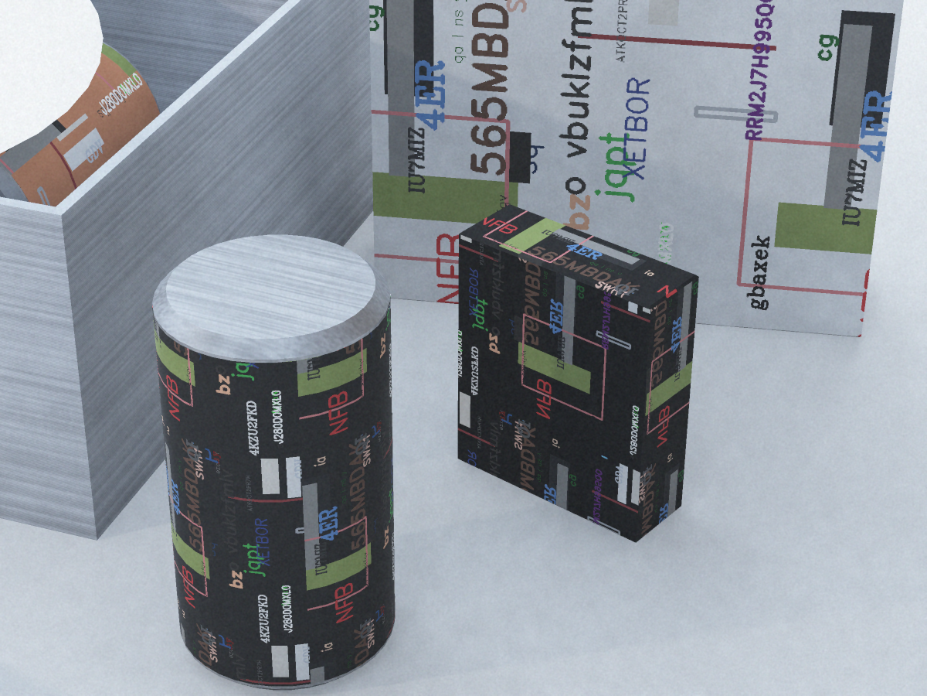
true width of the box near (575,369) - 0.080 meters
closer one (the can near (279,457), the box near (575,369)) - the can
